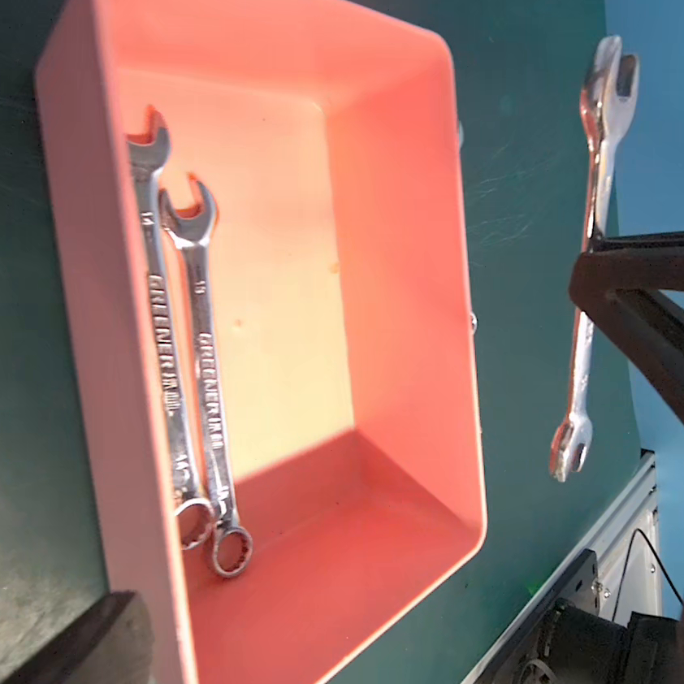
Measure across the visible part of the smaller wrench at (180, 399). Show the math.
Physical size ~ 16.3 cm
Edge pixels: (147, 141), (199, 544)
Size in the image = sqrt((199 - 147)**2 + (544 - 141)**2) = 406 px
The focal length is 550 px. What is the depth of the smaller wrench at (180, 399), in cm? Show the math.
Depth = focal length * physical size / size in the image = 550 * 16.3 / 406 = 22.1 cm
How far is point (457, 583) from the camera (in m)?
0.390
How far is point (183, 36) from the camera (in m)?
0.202
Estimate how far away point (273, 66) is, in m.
0.246
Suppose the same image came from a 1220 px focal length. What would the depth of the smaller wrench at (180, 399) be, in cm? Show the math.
Depth = focal length * physical size / size in the image = 1220 * 16.3 / 406 = 49.0 cm
